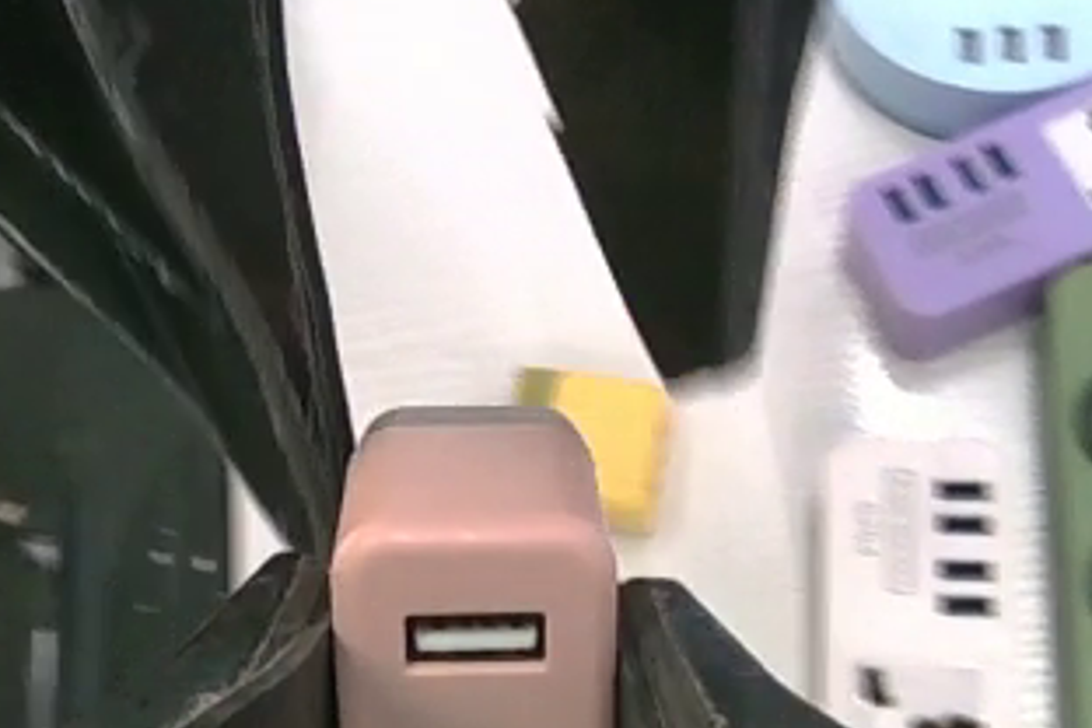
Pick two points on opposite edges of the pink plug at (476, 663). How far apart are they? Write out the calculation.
Actual size ≈ 2.5 cm
Edges: (334, 663), (617, 663)
Size in pixels = 617 − 334 = 283 px
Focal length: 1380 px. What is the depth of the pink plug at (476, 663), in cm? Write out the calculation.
Distance from the camera = focal length × actual size / size in pixels = 1380 × 2.5 / 283 = 12.2 cm
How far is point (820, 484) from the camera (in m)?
0.370
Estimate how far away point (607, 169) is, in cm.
20.0
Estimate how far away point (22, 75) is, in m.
0.152
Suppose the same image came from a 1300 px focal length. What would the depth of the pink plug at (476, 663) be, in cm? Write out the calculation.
Distance from the camera = focal length × actual size / size in pixels = 1300 × 2.5 / 283 = 11.5 cm
